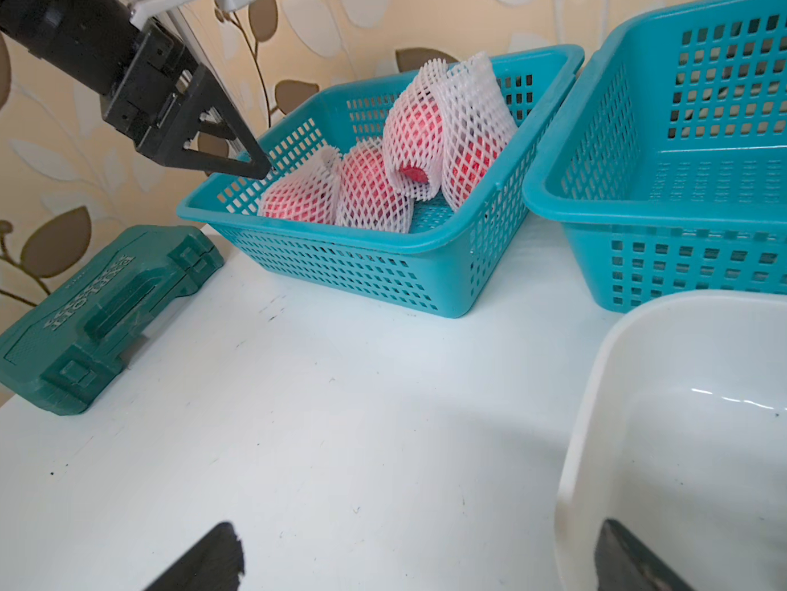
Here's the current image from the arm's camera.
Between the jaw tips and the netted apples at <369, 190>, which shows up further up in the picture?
In the picture, the netted apples at <369, 190> appears further up.
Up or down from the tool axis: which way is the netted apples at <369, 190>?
Move the gripper up.
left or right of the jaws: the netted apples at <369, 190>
My answer: left.
